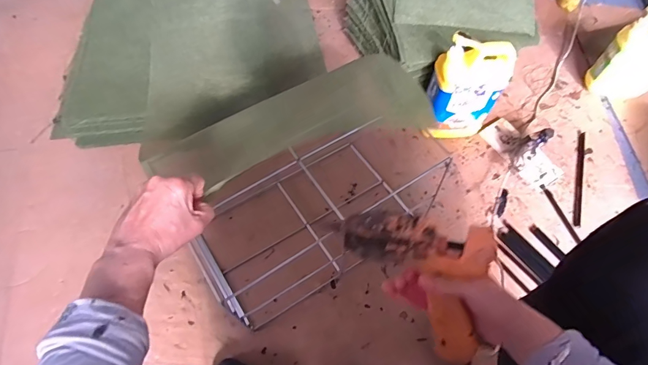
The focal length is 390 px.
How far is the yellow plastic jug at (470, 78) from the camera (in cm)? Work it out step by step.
Edge pixels: (469, 36), (438, 138)
Physical span ≈ 23.8 cm
Apparent span = sqrt((469 - 438)^2 + (138 - 36)^2) = 107 px
Depth = focal length * physical span / apparent span = 390 * 23.8 / 107 = 86.7 cm
